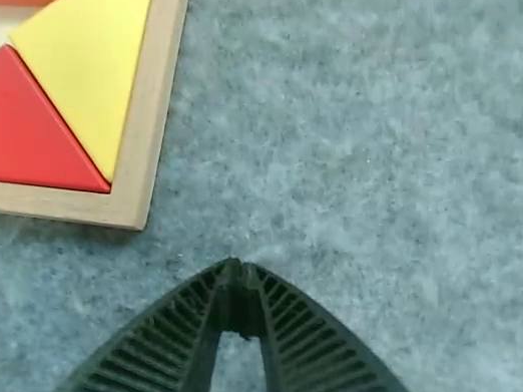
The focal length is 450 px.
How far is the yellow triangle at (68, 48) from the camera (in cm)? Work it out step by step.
Real span: about 4.6 cm
Endpoints: (11, 37), (136, 63)
Span in pixels = sqrt((136 - 11)^2 + (63 - 37)^2) = 128 px
Depth = focal length * real span / span in pixels = 450 * 4.6 / 128 = 16.2 cm
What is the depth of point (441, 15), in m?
0.154
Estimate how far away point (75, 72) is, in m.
0.153
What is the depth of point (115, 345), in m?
0.090
